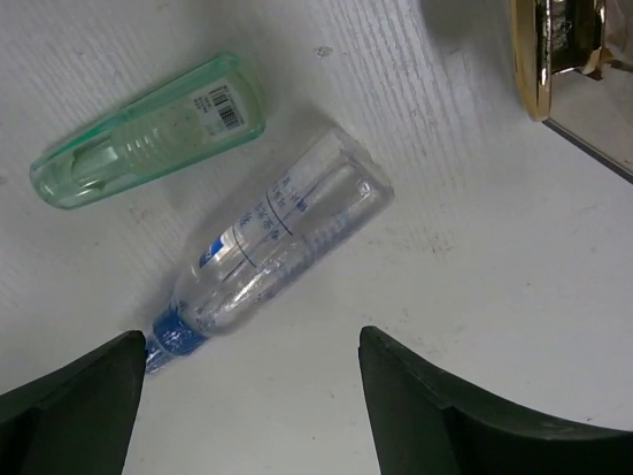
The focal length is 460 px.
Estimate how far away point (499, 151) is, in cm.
16.3
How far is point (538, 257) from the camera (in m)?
0.193
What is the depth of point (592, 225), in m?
0.184
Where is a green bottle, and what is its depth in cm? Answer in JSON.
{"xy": [202, 114], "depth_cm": 14.1}
